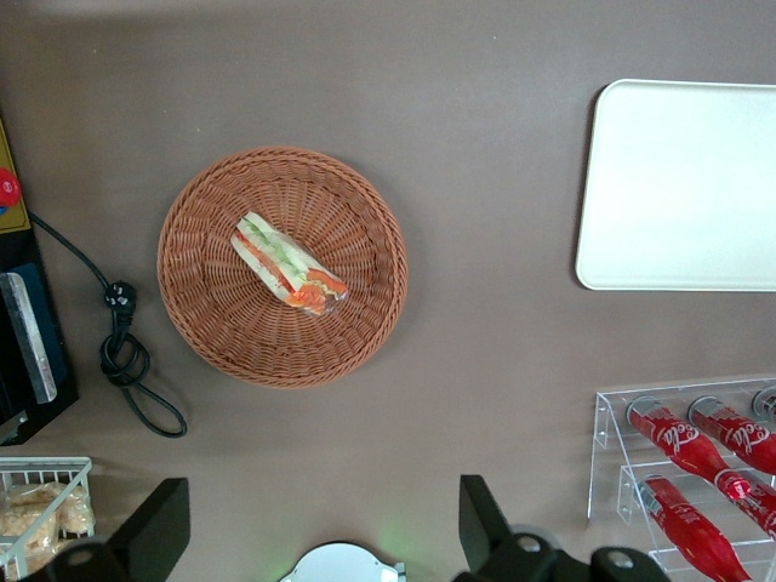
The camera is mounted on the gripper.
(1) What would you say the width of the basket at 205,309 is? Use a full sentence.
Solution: For the basket at 205,309, the width is 29.1 cm.
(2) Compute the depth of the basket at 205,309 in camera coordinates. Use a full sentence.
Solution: From where the picture was taken, the basket at 205,309 is about 58.6 cm away.
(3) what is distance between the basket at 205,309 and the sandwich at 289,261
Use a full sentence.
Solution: The 3D distance between the basket at 205,309 and the sandwich at 289,261 comes to 13.4 cm.
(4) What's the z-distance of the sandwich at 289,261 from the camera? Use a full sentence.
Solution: Seen from the camera, the sandwich at 289,261 lies at a depth of 54.4 cm.
